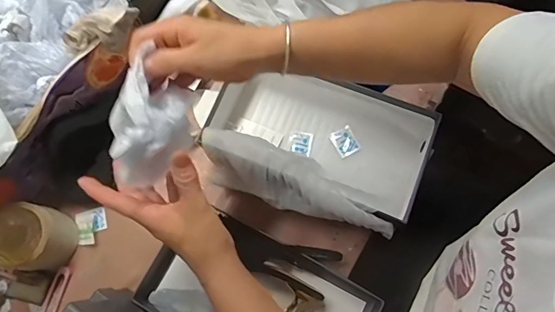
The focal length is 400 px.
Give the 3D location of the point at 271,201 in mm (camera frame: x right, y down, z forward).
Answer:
(-8, 62, 549)

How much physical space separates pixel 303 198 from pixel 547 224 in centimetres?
29.1

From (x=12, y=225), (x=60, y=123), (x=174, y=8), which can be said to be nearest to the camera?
(x=12, y=225)

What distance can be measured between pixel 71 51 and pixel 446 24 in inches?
18.21

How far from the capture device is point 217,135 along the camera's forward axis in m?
0.543

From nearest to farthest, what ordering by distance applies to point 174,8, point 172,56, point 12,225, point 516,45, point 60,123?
point 516,45 → point 172,56 → point 12,225 → point 60,123 → point 174,8

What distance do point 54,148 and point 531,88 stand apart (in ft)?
1.916

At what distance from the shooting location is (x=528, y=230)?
0.306 metres

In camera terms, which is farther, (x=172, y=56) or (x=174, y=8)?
(x=174, y=8)

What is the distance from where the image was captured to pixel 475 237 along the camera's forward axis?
35.5 cm

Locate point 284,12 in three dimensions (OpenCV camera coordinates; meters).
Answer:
(0.012, -0.226, 0.637)

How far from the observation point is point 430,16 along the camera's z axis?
38.5cm

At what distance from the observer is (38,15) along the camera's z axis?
1.784ft

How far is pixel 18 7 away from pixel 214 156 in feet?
1.104

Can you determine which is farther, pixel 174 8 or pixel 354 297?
pixel 174 8

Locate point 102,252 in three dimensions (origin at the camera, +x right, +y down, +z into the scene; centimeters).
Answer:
(-26.2, 14.4, 60.3)

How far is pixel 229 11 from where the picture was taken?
647mm

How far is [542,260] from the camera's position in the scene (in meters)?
0.283

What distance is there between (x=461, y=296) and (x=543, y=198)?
11.5 centimetres

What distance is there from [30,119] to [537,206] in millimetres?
553

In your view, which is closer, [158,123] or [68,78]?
[158,123]

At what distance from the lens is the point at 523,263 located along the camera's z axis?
30.1cm

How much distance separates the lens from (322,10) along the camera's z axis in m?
0.669
